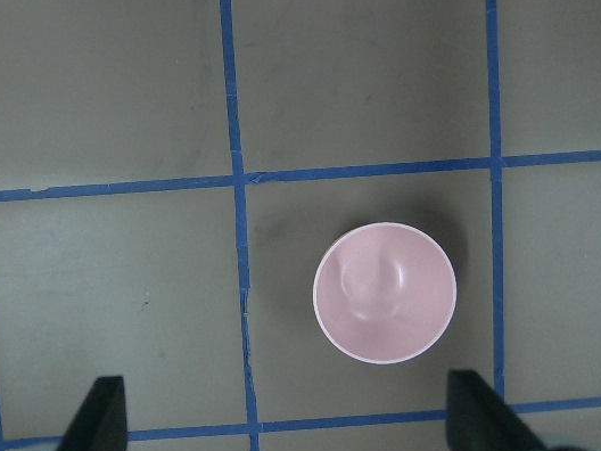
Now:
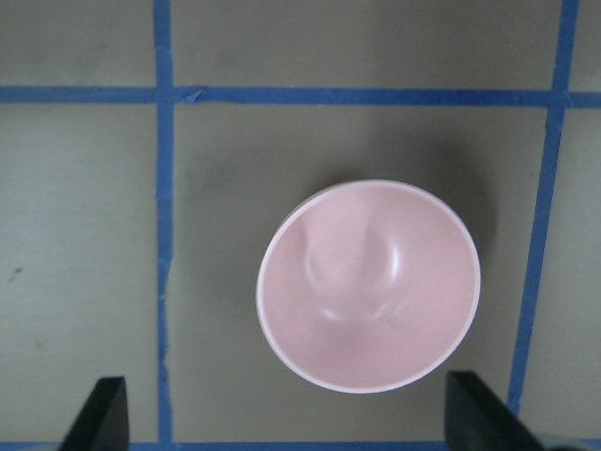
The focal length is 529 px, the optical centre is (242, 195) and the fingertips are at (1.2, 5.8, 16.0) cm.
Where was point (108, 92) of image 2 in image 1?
[202, 181]
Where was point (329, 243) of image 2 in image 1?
[355, 268]
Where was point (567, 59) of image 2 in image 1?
[498, 136]
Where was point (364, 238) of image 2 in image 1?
[378, 263]
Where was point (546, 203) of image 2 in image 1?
[499, 231]
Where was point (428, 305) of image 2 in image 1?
[425, 304]
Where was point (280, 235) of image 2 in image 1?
[322, 265]
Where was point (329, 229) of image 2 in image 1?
[354, 259]
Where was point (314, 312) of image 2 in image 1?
[350, 315]
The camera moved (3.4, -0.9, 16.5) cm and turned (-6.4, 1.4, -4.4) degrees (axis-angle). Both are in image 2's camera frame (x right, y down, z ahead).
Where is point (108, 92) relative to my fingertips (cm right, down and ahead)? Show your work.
In image 1: (202, 181)
Lens distortion: small
Without the rotation = (202, 181) rotated by (6.4, -1.4, 4.4) degrees = (192, 118)
Disparity in x = 192 - 108 = 84 px
Pixels from centre = 192 - 242 = -50 px
Depth = (focal length × move right - pixels from centre × move ahead) / disparity = (529 × 3.4 - (-50) × 16.5) / 84 = (1798.6 - (-825)) / 84 = 2623.6 / 84 = 31.2 cm
Right of the camera = (x - centre x) × depth / focal length = (108 - 242) × 31.2 / 529 = -7.9 cm
Down from the camera = (y - centre y) × depth / focal length = (92 - 195) × 31.2 / 529 = -6.1 cm
Offset = (right, down, depth) - fingertips = (-7.9, -6.1, 31.2) - (1.2, 5.8, 16.0) = (-9.1, -11.9, 15.2) cm
Would the fingertips close on that exact spot? no
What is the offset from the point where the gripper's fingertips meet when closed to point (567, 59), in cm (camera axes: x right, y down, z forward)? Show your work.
In image 1: (498, 136)
Lens distortion: small
Without the rotation = (498, 136) rotated by (6.4, -1.4, 4.4) degrees = (492, 96)
Disparity in x = 492 - 567 = -75 px
Pixels from centre = 492 - 242 = 250 px
Depth = (focal length × move right - pixels from centre × move ahead) / disparity = (529 × 3.4 - 250 × 16.5) / (-75) = (1798.6 - 4125) / (-75) = -2326.4 / (-75) = 31.0 cm
Right of the camera = (x - centre x) × depth / focal length = (567 - 242) × 31.0 / 529 = 19.0 cm
Down from the camera = (y - centre y) × depth / focal length = (59 - 195) × 31.0 / 529 = -8.0 cm
Offset = (right, down, depth) - fingertips = (19.0, -8.0, 31.0) - (1.2, 5.8, 16.0) = (17.8, -13.8, 15.0) cm
Would the fingertips close on that exact spot? no
